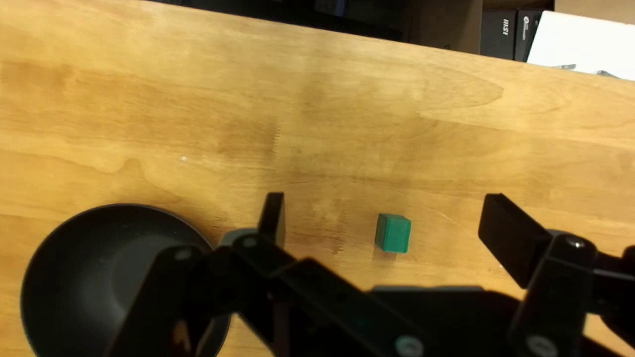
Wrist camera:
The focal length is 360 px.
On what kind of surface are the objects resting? A light wooden tabletop
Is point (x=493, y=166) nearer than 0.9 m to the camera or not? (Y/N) Y
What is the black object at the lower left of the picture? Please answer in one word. Bowl
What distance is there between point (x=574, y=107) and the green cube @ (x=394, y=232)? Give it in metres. 0.241
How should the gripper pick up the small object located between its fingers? The gripper should be centred over the object, lowered with its fingers open, and closed gently on two opposite sides.
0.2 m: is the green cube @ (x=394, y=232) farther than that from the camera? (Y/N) Y
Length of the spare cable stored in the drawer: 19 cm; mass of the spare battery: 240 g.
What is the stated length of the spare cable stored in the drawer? The stated length of the spare cable is 19 cm.
